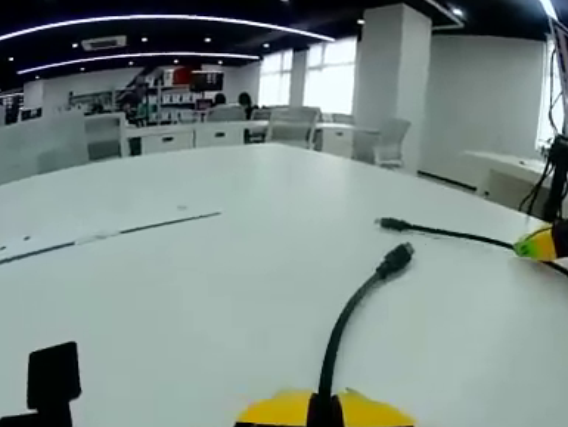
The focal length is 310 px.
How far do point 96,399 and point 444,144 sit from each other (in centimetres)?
529.7

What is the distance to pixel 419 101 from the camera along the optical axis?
12.674 ft

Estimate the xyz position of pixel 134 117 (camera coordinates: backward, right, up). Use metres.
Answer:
(-5.110, -2.775, 1.805)

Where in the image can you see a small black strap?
(30,424)

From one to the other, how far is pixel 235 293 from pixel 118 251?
4.96 inches

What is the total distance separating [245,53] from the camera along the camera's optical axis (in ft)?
19.615

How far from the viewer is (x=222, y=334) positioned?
0.157m

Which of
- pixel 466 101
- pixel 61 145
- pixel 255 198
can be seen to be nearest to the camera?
pixel 255 198

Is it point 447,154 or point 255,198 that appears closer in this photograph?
point 255,198

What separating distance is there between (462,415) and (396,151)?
11.366 feet

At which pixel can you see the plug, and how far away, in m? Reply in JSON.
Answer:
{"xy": [393, 260], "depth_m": 0.225}

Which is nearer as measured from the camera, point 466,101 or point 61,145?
point 61,145

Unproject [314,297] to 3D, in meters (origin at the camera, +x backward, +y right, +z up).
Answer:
(-0.193, 0.019, -0.054)

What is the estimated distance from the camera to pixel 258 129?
2.468 m

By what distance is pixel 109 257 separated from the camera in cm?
23.3

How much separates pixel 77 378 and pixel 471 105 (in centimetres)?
519.4

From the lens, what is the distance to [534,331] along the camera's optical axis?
0.145 m

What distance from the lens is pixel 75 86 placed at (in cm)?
526.5

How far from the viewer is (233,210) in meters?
0.351
